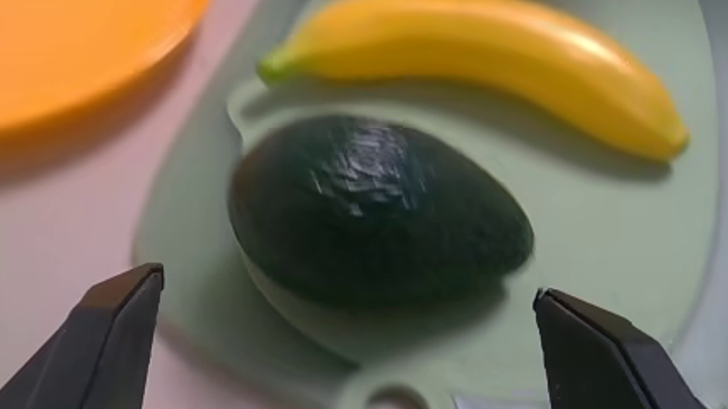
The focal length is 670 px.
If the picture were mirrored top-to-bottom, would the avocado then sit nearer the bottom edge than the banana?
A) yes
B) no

B

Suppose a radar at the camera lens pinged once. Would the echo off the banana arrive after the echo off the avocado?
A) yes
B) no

A

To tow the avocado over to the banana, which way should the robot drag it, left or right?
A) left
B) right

B

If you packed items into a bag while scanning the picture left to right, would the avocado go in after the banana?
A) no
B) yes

A

